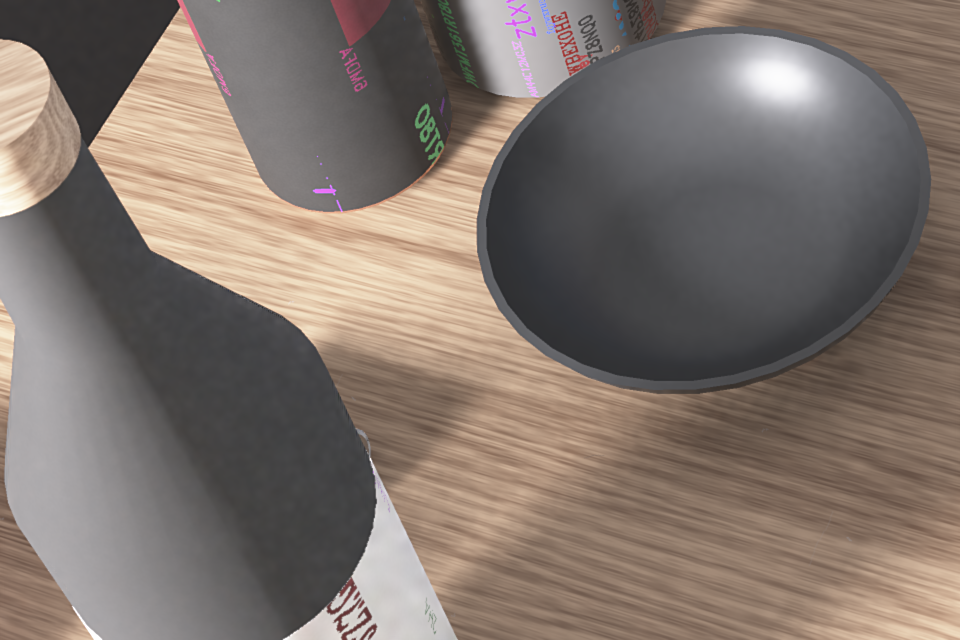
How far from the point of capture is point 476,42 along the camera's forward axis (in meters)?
0.892

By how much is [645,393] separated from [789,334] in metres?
0.045

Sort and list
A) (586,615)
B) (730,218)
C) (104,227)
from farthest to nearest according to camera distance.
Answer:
1. (730,218)
2. (586,615)
3. (104,227)

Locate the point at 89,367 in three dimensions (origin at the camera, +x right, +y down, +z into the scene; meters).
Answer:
(-0.079, 0.010, 0.581)

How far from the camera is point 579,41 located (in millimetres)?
888

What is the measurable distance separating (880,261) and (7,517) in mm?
272

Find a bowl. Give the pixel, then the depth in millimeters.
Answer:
(703,209), 866 millimeters

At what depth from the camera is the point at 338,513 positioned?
0.627 metres

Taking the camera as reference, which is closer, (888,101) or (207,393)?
(207,393)

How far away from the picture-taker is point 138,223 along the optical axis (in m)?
0.922

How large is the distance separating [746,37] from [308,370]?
0.290 m

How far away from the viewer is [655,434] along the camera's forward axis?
2.712 ft

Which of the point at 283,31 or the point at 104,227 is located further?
the point at 283,31

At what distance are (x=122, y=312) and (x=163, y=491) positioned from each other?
0.043 meters

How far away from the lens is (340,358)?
0.870 meters

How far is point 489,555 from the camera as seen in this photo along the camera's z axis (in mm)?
815

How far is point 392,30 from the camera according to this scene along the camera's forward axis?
0.857 m

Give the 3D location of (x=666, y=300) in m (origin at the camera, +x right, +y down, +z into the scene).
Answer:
(0.055, -0.006, 0.849)
